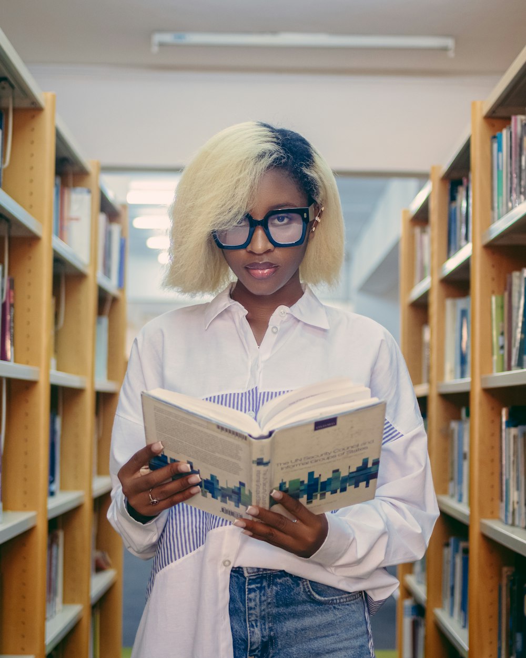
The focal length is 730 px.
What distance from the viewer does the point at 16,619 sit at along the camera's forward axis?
215 cm

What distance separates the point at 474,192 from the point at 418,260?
4.23 feet

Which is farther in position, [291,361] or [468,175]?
[468,175]

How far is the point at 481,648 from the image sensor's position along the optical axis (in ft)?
7.27

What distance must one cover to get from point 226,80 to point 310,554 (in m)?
3.18

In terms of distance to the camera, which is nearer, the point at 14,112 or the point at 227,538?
the point at 227,538

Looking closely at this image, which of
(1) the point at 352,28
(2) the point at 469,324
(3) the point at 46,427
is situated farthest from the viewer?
(1) the point at 352,28

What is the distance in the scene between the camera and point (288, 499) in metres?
1.06

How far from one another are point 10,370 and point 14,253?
18.3 inches

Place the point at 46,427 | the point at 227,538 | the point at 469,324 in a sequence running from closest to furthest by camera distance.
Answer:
the point at 227,538
the point at 46,427
the point at 469,324

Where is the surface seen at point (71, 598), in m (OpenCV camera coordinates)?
(-0.74, 1.04, 2.83)

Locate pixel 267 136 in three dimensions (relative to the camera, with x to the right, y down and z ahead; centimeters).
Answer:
(1, -36, 138)

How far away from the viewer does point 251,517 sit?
1.10 metres

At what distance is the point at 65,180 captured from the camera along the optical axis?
9.98 feet

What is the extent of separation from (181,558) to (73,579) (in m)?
1.81

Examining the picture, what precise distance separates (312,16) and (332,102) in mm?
661

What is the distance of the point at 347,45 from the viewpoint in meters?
3.43

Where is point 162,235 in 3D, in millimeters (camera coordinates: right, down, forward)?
(-215, -200, 1557)

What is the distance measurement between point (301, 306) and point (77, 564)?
75.5 inches

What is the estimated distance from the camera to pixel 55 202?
2.74 meters

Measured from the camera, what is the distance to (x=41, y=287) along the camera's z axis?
2213 mm

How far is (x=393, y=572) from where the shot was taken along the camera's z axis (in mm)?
5953
